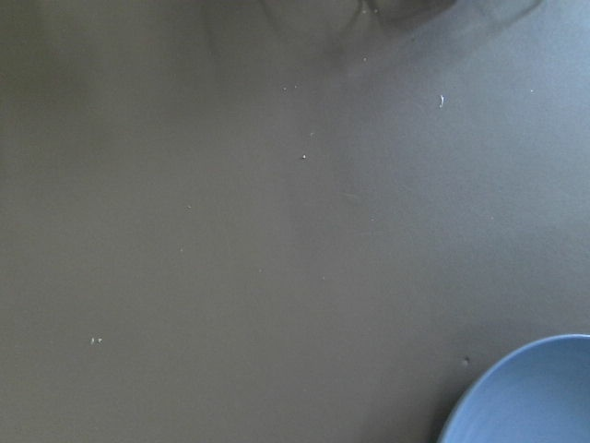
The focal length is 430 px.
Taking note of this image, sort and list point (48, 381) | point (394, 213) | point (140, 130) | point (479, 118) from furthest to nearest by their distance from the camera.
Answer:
1. point (479, 118)
2. point (394, 213)
3. point (140, 130)
4. point (48, 381)

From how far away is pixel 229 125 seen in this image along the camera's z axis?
0.29 metres

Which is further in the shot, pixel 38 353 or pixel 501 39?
pixel 501 39

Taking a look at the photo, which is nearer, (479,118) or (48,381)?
(48,381)

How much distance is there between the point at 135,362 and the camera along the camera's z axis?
25.5 centimetres

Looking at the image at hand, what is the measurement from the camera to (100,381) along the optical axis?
25.0 cm

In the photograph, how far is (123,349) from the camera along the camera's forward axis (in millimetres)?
255

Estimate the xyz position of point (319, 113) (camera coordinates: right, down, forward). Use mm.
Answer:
(17, -79, 310)

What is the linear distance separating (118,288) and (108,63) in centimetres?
15.1

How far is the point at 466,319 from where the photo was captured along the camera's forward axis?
0.30m

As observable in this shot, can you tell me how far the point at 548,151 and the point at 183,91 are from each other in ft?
0.93

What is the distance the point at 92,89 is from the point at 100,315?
0.15 m

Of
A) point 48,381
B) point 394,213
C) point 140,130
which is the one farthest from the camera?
point 394,213

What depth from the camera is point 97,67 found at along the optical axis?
0.29 m

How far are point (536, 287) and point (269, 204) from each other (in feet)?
0.68

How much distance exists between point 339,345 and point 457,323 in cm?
8.7

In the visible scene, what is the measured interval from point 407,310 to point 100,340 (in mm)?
196

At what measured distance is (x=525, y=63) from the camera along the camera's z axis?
1.161ft

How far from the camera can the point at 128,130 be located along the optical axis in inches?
11.08

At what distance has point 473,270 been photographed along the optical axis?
30.8 centimetres

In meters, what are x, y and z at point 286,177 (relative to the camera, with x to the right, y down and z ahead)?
(-0.006, -0.032, 0.296)

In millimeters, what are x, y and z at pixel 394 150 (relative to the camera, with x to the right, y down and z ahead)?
(72, -54, 315)
